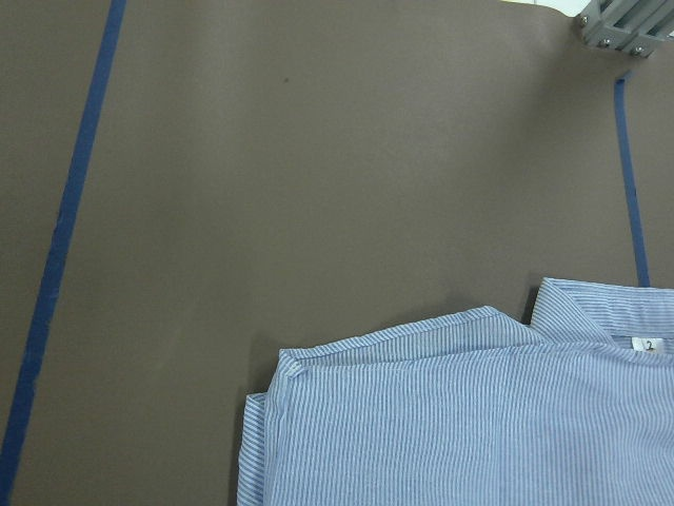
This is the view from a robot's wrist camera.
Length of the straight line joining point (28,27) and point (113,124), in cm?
Around 8.9 cm, point to point.

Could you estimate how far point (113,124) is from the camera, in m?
Point (113,124) sits about 0.311 m away.

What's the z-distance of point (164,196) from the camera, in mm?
Somewhere near 305 mm.

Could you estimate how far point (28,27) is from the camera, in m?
About 0.318 m from the camera.

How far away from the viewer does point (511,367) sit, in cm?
It's about 31.4 cm away.

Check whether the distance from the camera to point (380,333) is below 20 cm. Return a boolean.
false

